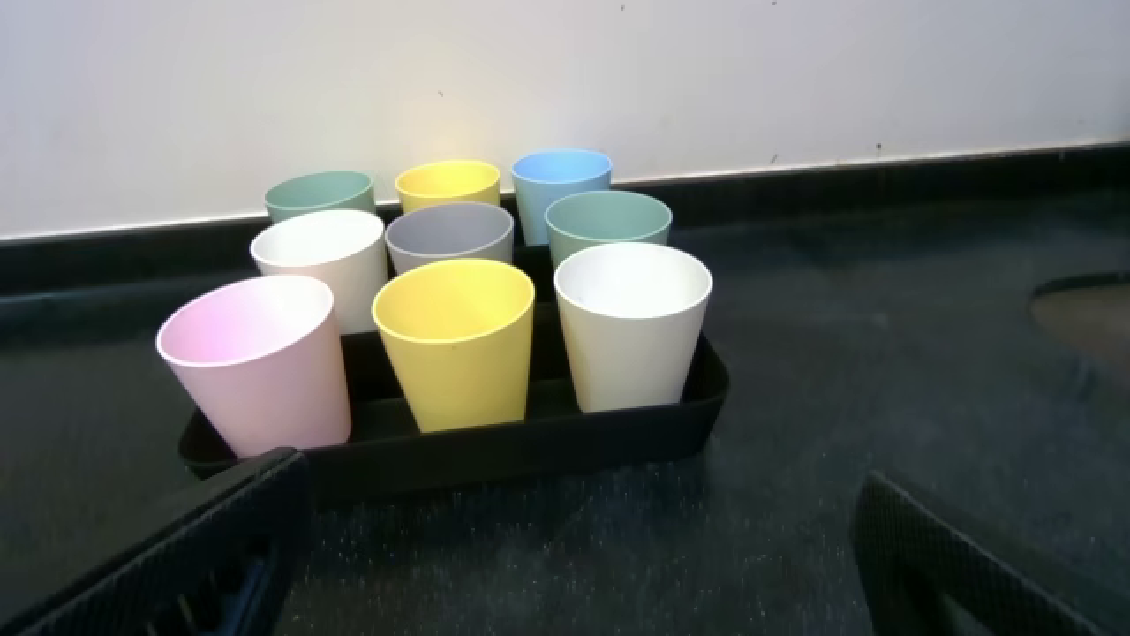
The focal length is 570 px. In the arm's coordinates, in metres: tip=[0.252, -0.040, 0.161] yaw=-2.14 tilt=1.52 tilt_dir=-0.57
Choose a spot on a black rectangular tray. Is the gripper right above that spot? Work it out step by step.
Black rectangular tray: at (528, 440)
Going straight down, the gripper lands: below the picture
Gap right in the picture ≈ -0.023 m
Gap up in the picture ≈ 0.135 m
Picture right, in the arm's axes = (cos(yaw), sin(yaw)) = (cos(-2.14), sin(-2.14)) = (-0.539, -0.842)
Picture up, in the arm's axes = (-sin(yaw), cos(yaw)) = (0.842, -0.539)
Move = gap right * picture right + gap up * picture up = -0.023 * (-0.539, -0.842) + 0.135 * (0.842, -0.539) = (0.126, -0.053) m
New position = tip + move = (0.252, -0.040) + (0.126, -0.053) = (0.378, -0.093) m
Length of the move = sqrt(0.126^2 + (-0.053)^2) = 0.137 m
Lined up (within 0.02 m)? 0.137 >= 0.02, so no
